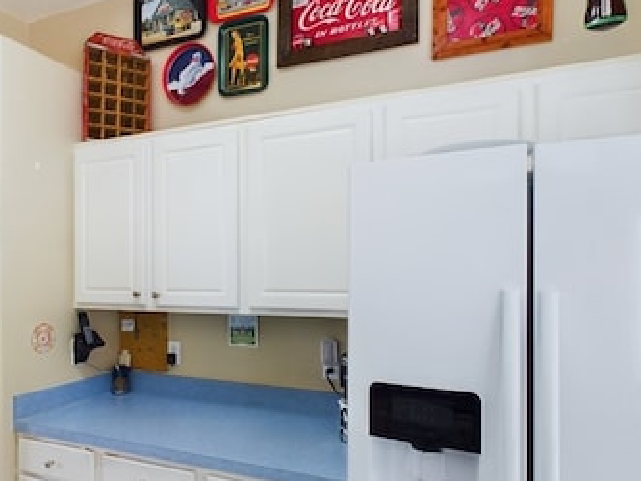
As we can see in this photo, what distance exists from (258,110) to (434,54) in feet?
2.54

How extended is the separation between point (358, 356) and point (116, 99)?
1.86m

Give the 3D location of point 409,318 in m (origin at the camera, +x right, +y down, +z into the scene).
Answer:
(0.18, 0.17, 1.17)

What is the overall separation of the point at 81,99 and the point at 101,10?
682 millimetres

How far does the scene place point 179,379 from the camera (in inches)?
94.1

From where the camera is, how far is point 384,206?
1.22 metres

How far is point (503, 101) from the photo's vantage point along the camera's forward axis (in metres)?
1.71

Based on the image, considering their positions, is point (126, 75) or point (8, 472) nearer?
point (8, 472)

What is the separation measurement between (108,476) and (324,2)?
6.81 feet

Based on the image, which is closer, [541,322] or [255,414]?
[541,322]

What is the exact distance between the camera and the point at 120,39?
2.54 m

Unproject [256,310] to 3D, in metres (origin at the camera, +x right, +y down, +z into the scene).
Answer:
(-0.25, 0.27, 1.99)

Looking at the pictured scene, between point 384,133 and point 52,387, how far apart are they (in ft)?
5.69

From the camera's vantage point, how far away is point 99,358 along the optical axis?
2456 mm

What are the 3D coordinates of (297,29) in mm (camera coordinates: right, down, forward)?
(-116, -914, 2328)

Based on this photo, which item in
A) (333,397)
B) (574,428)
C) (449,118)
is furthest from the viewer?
(333,397)

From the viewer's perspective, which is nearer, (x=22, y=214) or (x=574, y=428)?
(x=574, y=428)

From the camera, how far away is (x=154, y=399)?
2.37 m

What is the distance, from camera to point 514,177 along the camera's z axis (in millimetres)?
1098

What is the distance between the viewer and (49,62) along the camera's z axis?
2217 mm

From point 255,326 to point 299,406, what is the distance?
1.27 feet

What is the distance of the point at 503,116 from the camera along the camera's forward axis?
1707 millimetres

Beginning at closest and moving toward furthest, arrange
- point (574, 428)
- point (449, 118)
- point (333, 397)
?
point (574, 428), point (449, 118), point (333, 397)
